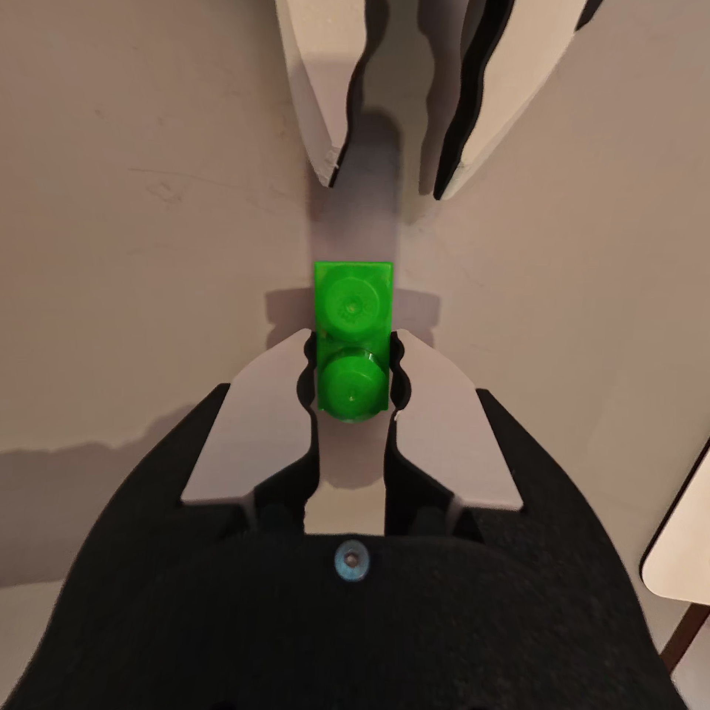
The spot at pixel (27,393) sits 18.9cm from the camera.
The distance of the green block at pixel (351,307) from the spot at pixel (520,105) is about 8.6cm.
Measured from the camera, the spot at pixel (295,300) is 17.7cm away.
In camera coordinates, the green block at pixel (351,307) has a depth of 10.1cm.
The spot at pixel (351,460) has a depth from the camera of 20.3cm.
